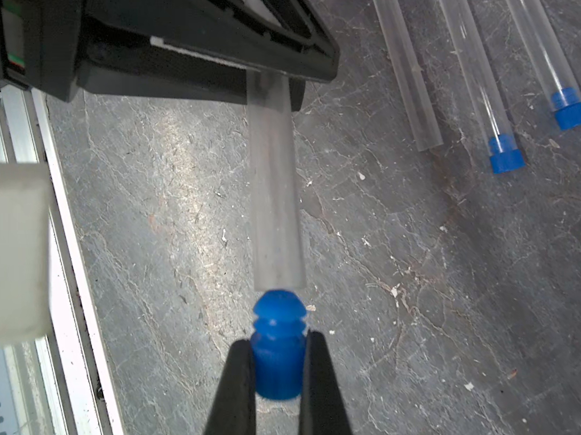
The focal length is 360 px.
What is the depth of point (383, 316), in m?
0.229
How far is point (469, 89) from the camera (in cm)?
22.6
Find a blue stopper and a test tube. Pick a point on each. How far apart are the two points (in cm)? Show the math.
Blue stopper: pixel (279, 327), depth ≈ 8.6 cm
Test tube: pixel (496, 129), depth ≈ 21.5 cm
Gap across the image ≈ 14.6 cm
Depth gap = 21.5 - 8.6 = 12.9 cm
Straight-line distance = √(gap across the image² + depth gap²) = √(14.6² + 12.9²) = 19.5 cm
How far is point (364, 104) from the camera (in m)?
0.242
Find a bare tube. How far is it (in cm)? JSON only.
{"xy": [386, 2], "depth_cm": 23.9}
